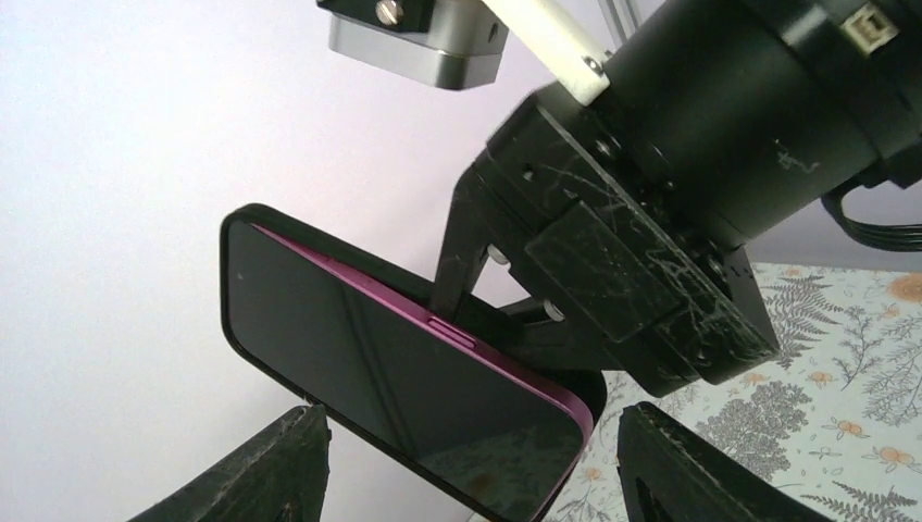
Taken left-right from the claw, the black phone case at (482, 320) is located 0.4 centimetres right.
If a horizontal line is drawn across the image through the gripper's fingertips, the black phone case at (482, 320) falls above it.
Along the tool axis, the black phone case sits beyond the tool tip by 6.0 centimetres.
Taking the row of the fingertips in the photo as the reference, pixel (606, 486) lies below it.
